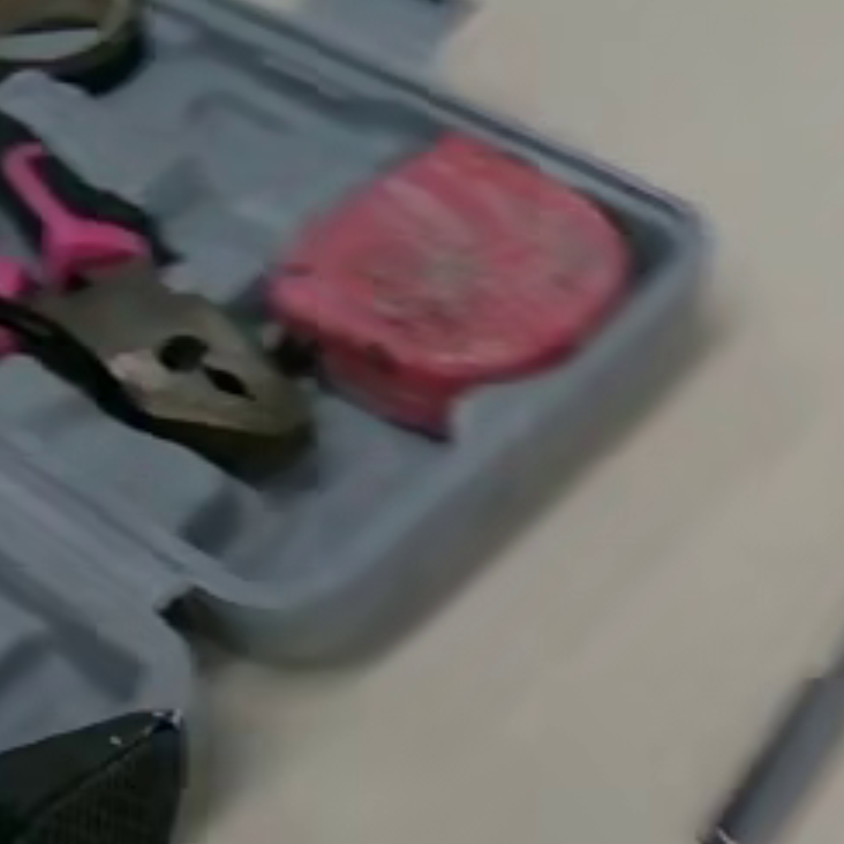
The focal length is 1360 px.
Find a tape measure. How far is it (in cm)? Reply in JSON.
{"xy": [458, 274], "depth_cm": 24.6}
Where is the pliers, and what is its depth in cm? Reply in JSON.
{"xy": [160, 354], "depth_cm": 23.7}
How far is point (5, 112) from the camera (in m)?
0.287
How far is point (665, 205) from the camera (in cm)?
25.5
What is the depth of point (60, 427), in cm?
23.5
